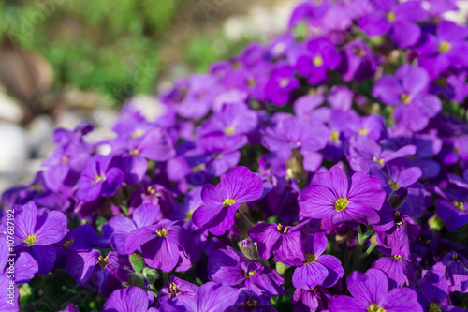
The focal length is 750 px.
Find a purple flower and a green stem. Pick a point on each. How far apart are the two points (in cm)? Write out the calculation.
Purple flower: pixel (342, 197), depth ≈ 17.6 cm
Green stem: pixel (359, 247), depth ≈ 18.1 cm
Gap across the image ≈ 1.3 cm
Depth gap = 18.1 - 17.6 = 0.5 cm
Distance = √(gap across the image² + depth gap²) = √(1.3² + 0.5²) = 1.4 cm
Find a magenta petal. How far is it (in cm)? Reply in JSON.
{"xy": [241, 185], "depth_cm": 17.9}
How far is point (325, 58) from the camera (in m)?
0.24
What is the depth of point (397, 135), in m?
0.22
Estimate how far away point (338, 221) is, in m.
0.17
